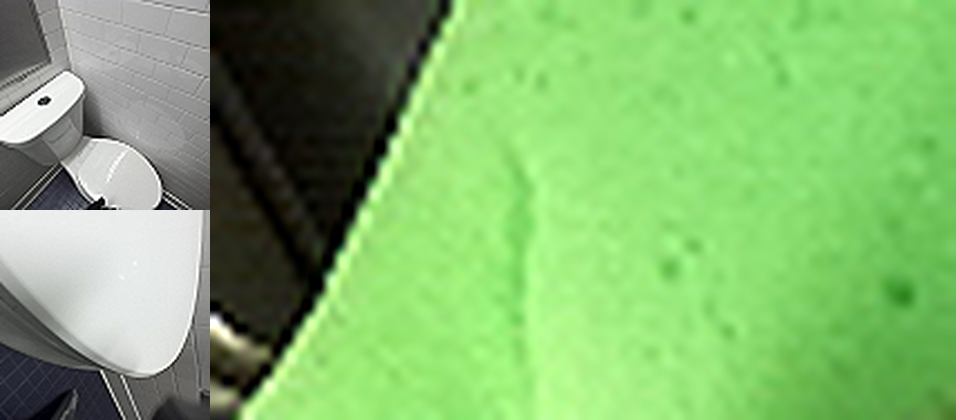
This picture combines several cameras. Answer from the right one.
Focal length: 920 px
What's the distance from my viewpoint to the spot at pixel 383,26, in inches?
12.2 inches
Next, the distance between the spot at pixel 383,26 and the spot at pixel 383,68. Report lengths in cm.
1.5 centimetres
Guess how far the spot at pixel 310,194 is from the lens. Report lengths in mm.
300 millimetres
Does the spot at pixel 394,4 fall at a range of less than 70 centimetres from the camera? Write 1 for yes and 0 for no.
1
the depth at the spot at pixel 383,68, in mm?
312 millimetres
